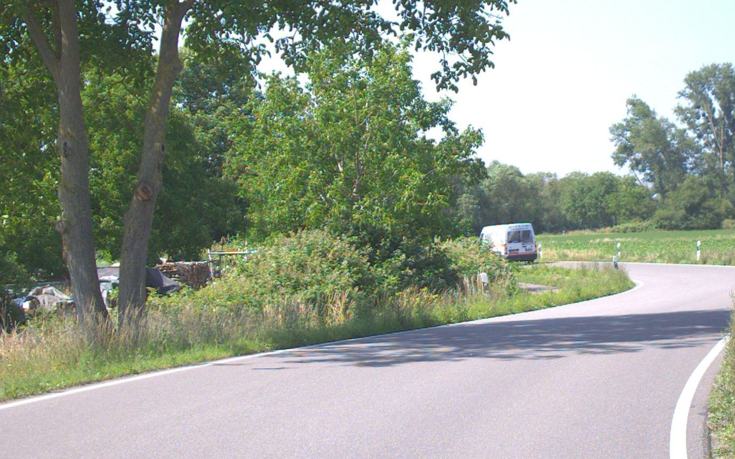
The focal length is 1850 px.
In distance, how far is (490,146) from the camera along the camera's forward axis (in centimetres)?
5377

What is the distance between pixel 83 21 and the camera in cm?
2666

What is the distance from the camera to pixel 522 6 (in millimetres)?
29595

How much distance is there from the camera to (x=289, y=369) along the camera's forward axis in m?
20.3

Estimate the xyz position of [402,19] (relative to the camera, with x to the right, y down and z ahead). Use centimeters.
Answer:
(58, -345, 3066)

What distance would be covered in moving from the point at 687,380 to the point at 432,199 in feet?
109

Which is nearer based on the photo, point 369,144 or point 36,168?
point 36,168

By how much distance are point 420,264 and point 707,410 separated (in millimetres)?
37322

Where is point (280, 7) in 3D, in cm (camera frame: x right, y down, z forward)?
(-148, -375, 3151)

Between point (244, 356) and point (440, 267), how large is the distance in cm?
3047

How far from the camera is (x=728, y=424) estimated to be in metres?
14.4

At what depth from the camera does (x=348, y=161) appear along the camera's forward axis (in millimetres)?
54922

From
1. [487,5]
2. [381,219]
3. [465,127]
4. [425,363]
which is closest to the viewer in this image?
[425,363]

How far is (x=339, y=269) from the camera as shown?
4661 cm

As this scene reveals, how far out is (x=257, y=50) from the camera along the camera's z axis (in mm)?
32326

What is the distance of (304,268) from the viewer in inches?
1775

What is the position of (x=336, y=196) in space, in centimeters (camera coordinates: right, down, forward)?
(-95, -101, 5730)

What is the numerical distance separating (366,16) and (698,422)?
15.4 m

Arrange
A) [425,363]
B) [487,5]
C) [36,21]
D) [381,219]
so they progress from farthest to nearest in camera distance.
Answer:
[381,219]
[36,21]
[487,5]
[425,363]

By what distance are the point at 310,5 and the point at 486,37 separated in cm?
313

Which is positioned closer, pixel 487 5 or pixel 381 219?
pixel 487 5

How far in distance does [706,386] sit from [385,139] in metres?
39.1
